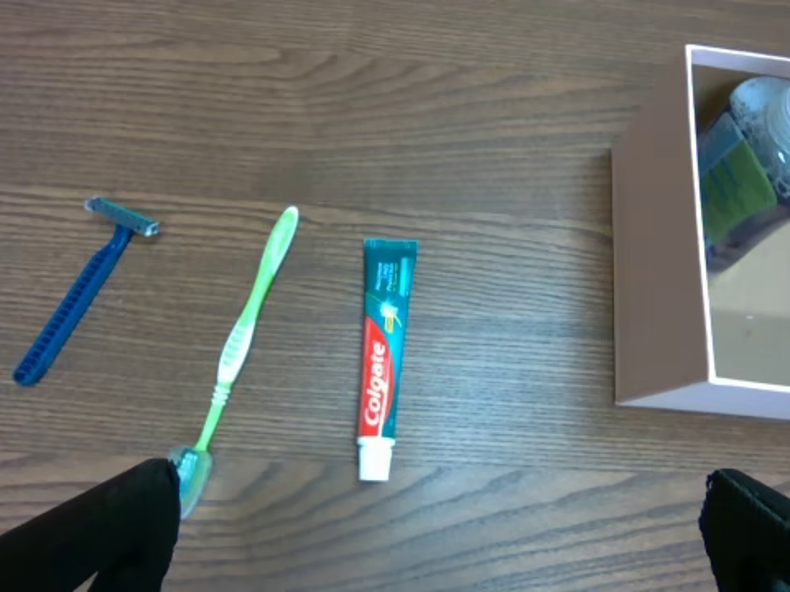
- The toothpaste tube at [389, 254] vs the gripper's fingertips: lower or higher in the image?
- The toothpaste tube at [389, 254] is higher in the image.
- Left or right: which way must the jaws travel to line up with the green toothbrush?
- Measured against the claw, the green toothbrush lies left.
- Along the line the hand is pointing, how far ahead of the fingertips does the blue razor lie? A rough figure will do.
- The approach-axis offset between the TCP and the blue razor is 24 centimetres.
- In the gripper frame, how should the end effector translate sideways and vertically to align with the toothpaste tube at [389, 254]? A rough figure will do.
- The alignment correction needed for the toothpaste tube at [389, 254] in the gripper's frame is 3 centimetres to the left and 5 centimetres down.
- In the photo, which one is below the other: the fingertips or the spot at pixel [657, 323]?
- In the photo, the fingertips are below the spot at pixel [657, 323].
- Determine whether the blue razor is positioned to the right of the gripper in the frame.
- No
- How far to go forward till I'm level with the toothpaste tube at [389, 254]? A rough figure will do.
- In the gripper's forward direction, the gap from the tips to the toothpaste tube measures 24 centimetres.
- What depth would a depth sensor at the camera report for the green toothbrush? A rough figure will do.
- Seen from the camera, the green toothbrush lies at a depth of 29 centimetres.
